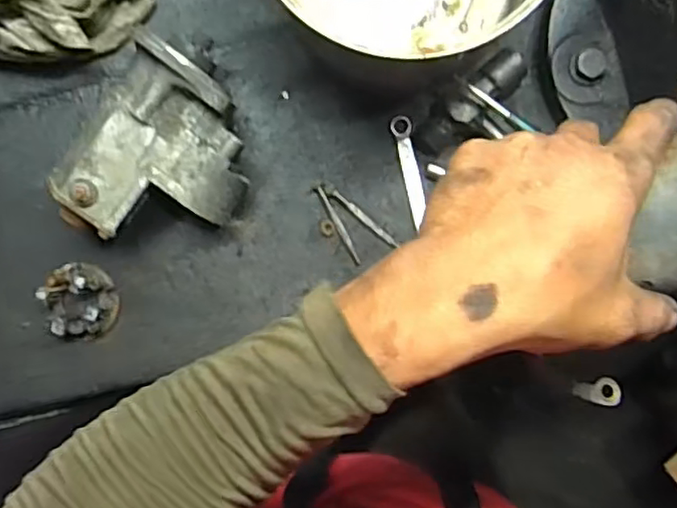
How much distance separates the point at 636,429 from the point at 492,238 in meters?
1.392

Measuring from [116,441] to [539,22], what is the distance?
49.6 centimetres

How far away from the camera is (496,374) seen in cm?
137.5

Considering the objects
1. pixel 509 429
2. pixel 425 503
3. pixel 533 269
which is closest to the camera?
pixel 533 269

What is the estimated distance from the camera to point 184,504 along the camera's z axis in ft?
0.848

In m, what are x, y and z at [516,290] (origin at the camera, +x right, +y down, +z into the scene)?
(0.068, 0.014, 0.239)

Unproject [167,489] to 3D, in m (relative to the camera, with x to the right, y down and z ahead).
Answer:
(-0.070, 0.096, 0.256)

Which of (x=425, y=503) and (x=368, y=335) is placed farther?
(x=425, y=503)

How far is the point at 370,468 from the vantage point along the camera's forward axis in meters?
0.622

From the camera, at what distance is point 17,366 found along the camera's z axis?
60.4 cm

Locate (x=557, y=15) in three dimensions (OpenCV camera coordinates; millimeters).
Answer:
(190, -206, 541)

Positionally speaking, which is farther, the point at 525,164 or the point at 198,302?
the point at 198,302

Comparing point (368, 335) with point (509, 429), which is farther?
point (509, 429)

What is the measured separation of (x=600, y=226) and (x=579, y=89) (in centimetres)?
33.0

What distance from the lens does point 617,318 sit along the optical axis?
0.860 feet

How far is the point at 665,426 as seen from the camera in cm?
141.6

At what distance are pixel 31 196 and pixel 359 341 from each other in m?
0.474

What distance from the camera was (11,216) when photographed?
23.75 inches

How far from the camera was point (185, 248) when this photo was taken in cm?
59.5

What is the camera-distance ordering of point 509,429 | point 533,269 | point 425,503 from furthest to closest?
1. point 509,429
2. point 425,503
3. point 533,269

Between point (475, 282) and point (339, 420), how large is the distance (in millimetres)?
78

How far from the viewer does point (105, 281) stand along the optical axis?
0.589 meters

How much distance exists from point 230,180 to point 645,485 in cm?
135.6
